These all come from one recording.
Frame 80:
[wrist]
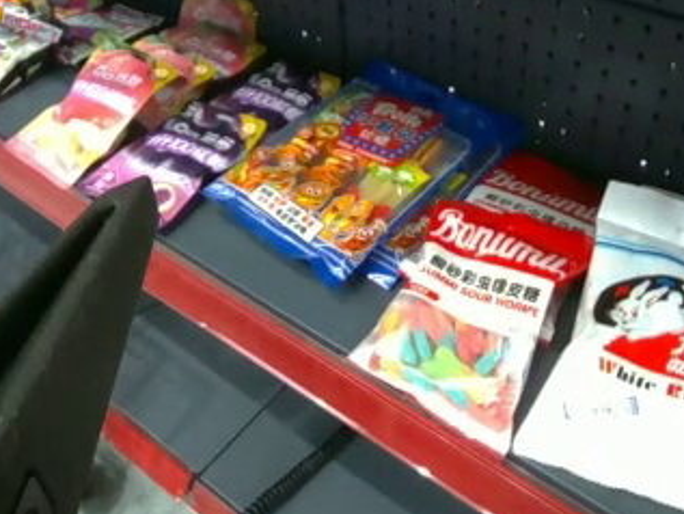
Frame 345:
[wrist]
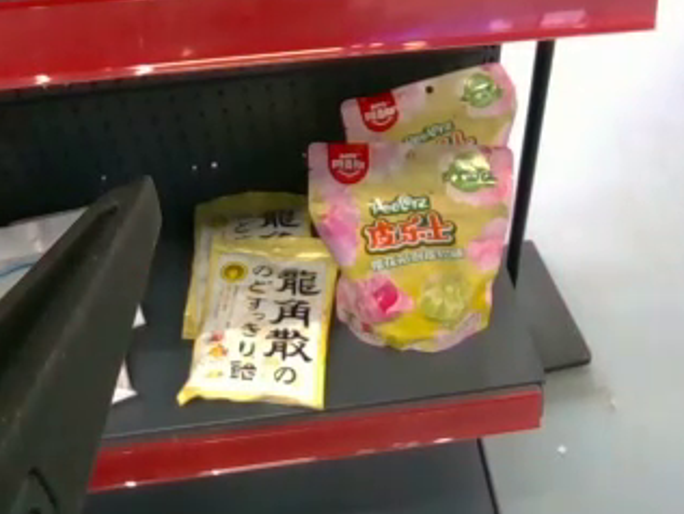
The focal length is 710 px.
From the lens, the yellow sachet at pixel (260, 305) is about 709 mm away.
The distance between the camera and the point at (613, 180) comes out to 1554 mm.
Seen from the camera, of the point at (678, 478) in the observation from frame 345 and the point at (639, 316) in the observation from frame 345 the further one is the point at (639, 316) in the observation from frame 345.
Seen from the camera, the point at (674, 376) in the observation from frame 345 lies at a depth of 1243 mm.
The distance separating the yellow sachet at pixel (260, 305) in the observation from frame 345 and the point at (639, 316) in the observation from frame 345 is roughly 895 mm.
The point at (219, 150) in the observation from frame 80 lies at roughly 677 mm from the camera.
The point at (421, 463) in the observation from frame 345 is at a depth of 1055 mm.
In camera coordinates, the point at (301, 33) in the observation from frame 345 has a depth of 341 mm.
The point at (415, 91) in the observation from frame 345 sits 645 mm from the camera.
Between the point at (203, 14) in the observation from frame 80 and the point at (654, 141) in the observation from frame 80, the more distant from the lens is the point at (203, 14) in the observation from frame 80.
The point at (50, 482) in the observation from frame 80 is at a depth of 89 mm.
